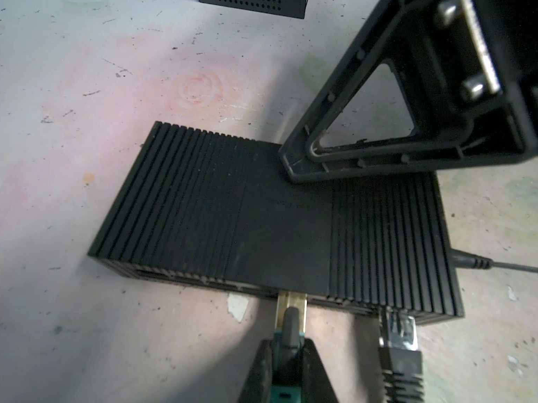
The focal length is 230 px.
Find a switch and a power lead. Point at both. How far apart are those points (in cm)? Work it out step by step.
Switch: pixel (277, 217), depth ≈ 10.2 cm
Power lead: pixel (473, 263), depth ≈ 11.9 cm
Difference across the image ≈ 10.2 cm
Depth difference = 11.9 - 10.2 = 1.7 cm
Distance = √(difference across the image² + depth difference²) = √(10.2² + 1.7²) = 10.3 cm
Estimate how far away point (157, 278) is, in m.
0.10
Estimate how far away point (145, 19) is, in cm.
19.8
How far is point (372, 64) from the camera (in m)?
0.08
